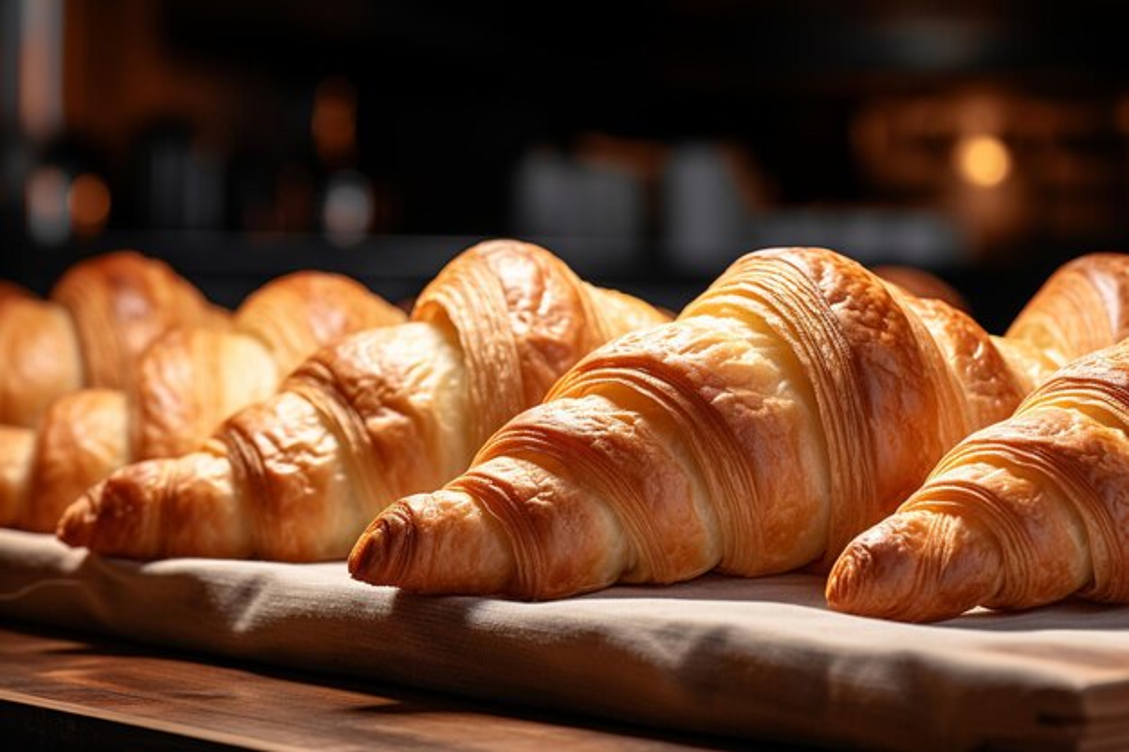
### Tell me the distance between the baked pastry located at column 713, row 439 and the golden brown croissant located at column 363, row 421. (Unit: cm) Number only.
9.8

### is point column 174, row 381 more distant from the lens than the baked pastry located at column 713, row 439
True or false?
true

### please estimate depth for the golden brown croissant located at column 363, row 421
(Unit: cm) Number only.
62.5

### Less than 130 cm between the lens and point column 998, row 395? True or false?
true

